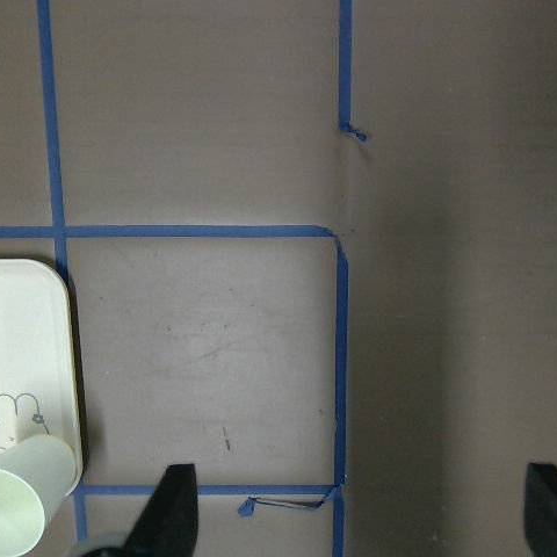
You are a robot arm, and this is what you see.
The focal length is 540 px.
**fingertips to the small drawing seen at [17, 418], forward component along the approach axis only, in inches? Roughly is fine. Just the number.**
12

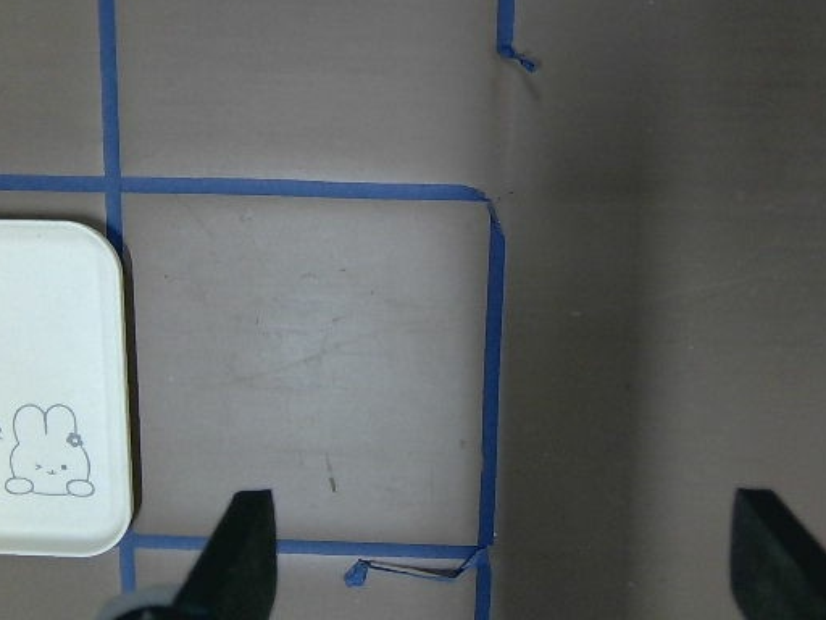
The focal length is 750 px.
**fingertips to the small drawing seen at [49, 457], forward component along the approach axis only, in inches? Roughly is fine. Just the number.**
12

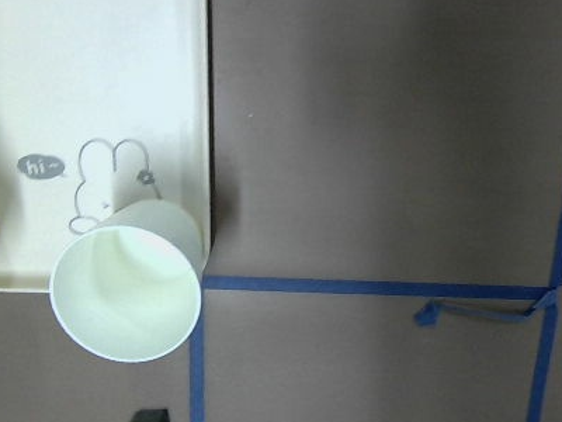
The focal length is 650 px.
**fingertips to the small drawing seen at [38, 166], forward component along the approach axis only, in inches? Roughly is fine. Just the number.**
10

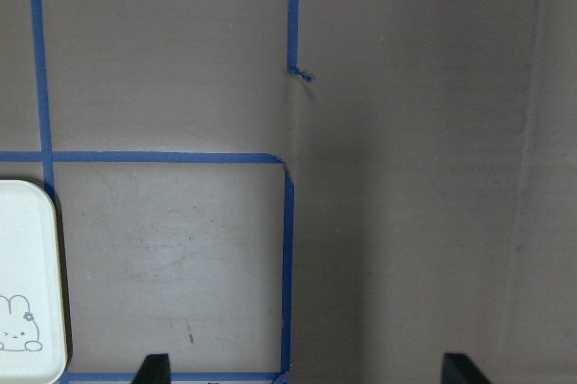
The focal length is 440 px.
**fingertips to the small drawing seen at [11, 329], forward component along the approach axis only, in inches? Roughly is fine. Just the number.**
12

